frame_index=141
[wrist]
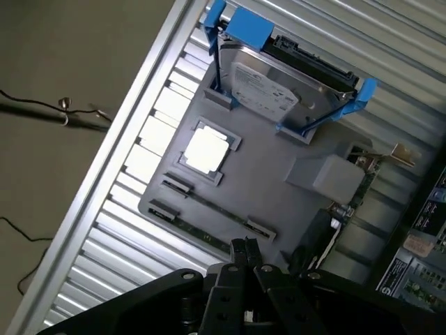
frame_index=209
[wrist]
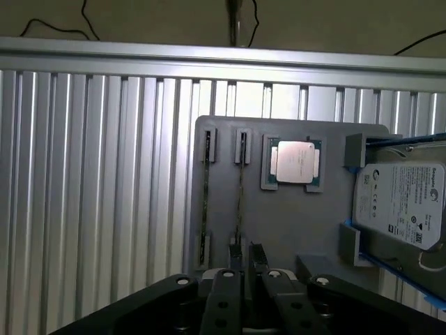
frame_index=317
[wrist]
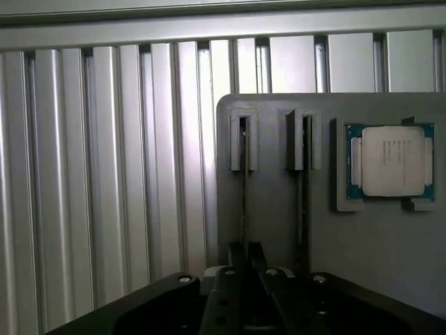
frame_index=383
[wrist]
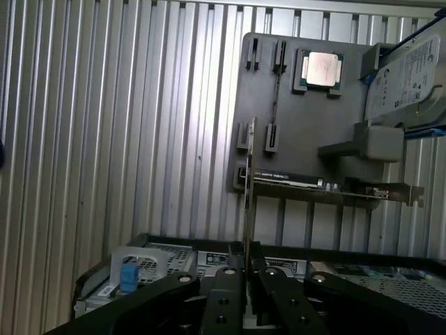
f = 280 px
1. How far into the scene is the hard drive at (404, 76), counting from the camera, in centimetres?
Depth: 28.1 cm.
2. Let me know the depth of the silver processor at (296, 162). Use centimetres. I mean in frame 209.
Somewhere near 27.8 cm.
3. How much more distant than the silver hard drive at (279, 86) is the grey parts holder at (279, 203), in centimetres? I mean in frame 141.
11.7 cm, approximately.
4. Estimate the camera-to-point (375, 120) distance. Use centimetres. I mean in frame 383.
It's about 32.8 cm away.
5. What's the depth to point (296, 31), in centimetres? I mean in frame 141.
Around 32.8 cm.
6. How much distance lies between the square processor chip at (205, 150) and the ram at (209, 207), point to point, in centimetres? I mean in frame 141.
Close to 6.6 cm.
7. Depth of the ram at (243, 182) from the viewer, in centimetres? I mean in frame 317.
Its depth is about 16.4 cm.
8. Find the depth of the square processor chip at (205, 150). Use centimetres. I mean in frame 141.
Approximately 31.3 cm.
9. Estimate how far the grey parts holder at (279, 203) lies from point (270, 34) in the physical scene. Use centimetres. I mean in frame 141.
Close to 20.1 cm.
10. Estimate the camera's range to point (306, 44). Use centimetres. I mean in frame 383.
Close to 36.2 cm.
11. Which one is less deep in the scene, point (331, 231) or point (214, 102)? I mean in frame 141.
Point (331, 231) is nearer the lens.
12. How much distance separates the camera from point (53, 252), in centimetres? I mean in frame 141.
It's roughly 34.3 cm from the lens.
